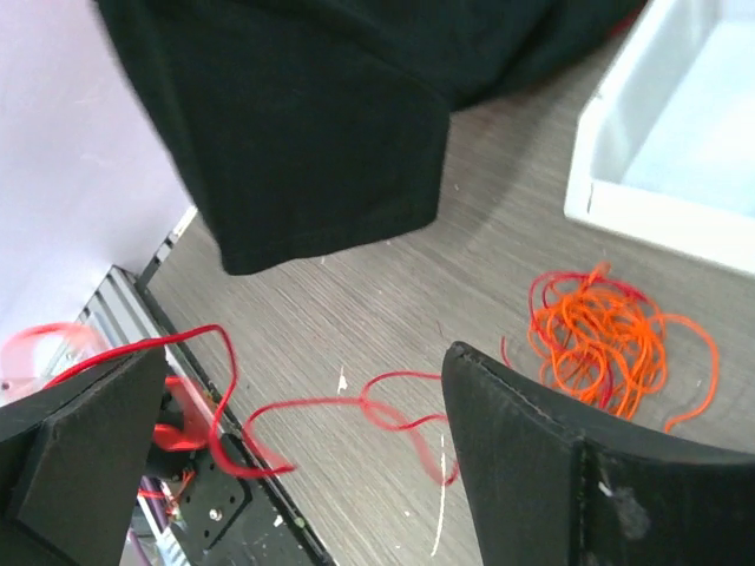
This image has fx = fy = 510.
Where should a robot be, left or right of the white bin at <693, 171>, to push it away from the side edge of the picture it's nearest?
Right

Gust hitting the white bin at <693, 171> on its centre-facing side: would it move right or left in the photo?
Right

